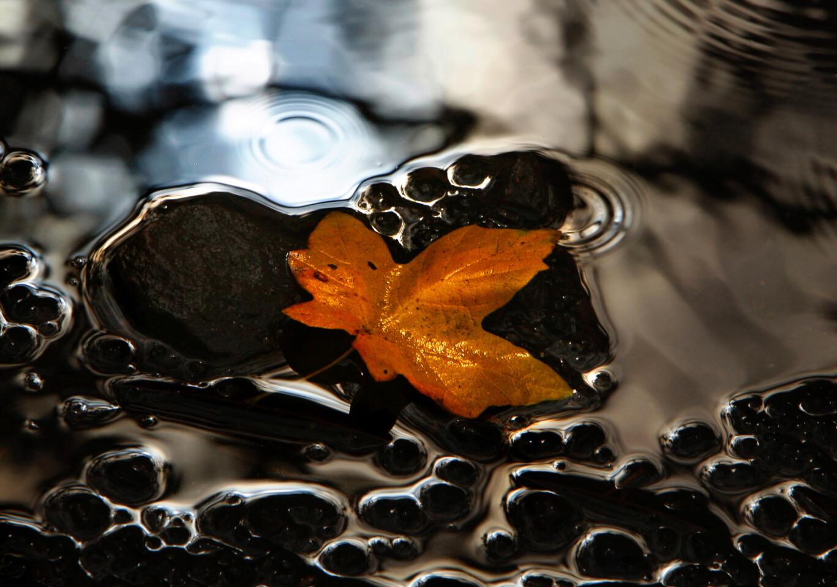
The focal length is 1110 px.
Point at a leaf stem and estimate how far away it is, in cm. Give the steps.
Location: (305, 377)
Endpoints: (246, 403), (354, 348)
Size in pixels = √((354 − 246)² + (403 − 348)²) = 121 px
Physical size ≈ 2.6 cm
Depth = focal length × physical size ÷ size in pixels = 1110 × 2.6 ÷ 121 = 23.9 cm
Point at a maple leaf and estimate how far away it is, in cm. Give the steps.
Location: (429, 310)
Endpoints: (289, 255), (570, 391)
Size in pixels = √((570 − 289)² + (391 − 255)²) = 312 px
Physical size ≈ 6.6 cm
Depth = focal length × physical size ÷ size in pixels = 1110 × 6.6 ÷ 312 = 23.5 cm
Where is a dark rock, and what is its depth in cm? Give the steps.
Location: (201, 282)
Endpoints: (89, 298), (305, 246)
Size in pixels = √((305 − 89)² + (298 − 246)²) = 222 px
Physical size ≈ 4.8 cm
Depth = focal length × physical size ÷ size in pixels = 1110 × 4.8 ÷ 222 = 24.0 cm
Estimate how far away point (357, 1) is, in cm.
27.8
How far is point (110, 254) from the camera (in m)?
0.244
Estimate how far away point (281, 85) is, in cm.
26.5
